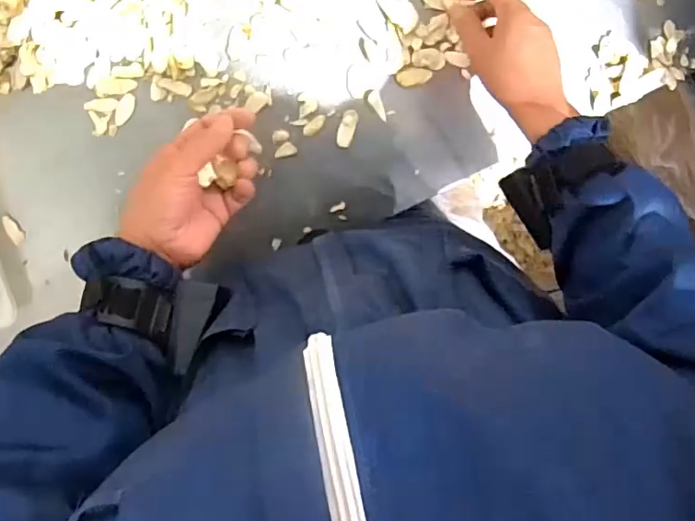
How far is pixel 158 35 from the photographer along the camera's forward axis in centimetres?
45.7

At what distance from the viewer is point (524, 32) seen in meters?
0.41

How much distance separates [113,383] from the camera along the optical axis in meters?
0.34

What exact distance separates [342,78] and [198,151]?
0.544 feet

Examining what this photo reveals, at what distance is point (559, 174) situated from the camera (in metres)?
0.38

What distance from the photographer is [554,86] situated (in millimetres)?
402

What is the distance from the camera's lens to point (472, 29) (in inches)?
16.99

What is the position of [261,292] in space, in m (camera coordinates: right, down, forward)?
(-0.059, 0.022, 0.385)

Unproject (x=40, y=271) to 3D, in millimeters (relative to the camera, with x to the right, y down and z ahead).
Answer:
(-311, 6, 519)

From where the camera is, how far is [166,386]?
1.214ft

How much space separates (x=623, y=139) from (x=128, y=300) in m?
0.89

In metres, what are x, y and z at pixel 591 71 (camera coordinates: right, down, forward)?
(0.258, -0.199, 0.530)

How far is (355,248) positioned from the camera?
0.40m

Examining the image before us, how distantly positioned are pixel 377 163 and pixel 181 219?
212 millimetres

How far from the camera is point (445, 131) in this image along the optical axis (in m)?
0.54
